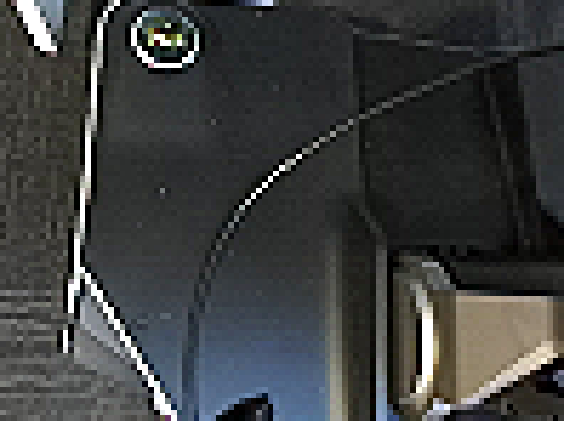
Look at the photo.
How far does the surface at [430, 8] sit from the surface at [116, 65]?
approx. 59.2cm
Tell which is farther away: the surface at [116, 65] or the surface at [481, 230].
the surface at [481, 230]
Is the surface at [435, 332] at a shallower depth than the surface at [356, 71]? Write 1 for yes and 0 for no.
1
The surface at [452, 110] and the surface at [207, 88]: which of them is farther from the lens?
the surface at [452, 110]
